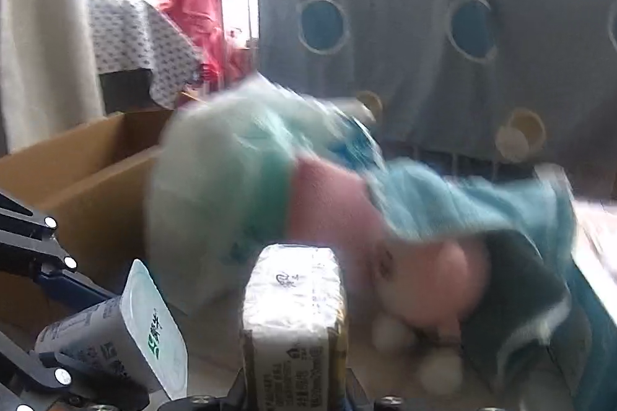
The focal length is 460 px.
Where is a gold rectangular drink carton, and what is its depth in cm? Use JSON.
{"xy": [295, 369], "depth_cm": 9.8}
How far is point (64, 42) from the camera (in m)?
0.92
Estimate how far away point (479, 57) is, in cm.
129.1
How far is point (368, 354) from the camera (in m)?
0.31
